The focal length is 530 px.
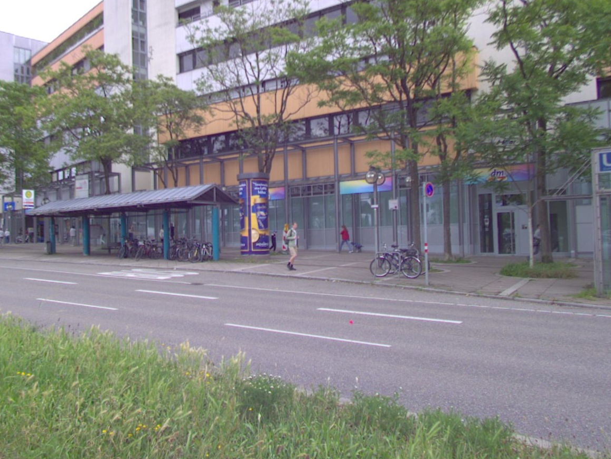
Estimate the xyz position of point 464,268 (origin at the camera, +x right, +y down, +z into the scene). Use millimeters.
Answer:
(6341, 1508, 22000)

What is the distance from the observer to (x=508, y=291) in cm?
1455

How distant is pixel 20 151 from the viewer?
35323mm

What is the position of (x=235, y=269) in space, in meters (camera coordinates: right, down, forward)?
(-2.98, 1.64, 22.15)

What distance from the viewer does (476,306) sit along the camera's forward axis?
12664 millimetres

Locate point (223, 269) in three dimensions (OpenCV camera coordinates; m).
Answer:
(-3.53, 1.65, 22.21)

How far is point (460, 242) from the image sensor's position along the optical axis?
2654cm

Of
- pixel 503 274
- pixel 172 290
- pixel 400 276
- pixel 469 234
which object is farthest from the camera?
pixel 469 234

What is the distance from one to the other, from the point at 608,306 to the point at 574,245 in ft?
51.1

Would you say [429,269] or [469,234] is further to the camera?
[469,234]

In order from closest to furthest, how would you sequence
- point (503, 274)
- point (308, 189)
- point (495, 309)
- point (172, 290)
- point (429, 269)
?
point (495, 309)
point (172, 290)
point (503, 274)
point (429, 269)
point (308, 189)

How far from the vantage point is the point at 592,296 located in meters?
13.0

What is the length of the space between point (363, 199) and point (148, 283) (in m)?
17.2

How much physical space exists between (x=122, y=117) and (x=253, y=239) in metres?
13.9

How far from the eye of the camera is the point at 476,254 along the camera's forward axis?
28.7 m

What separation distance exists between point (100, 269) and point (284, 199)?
469 inches

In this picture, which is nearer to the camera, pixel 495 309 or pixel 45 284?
pixel 495 309

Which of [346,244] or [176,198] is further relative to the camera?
[346,244]

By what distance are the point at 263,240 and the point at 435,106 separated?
9833 mm

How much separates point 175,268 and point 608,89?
85.8ft

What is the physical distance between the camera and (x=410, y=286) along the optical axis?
16.0m

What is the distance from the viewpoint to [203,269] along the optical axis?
22303 millimetres

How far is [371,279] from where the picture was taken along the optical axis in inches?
711
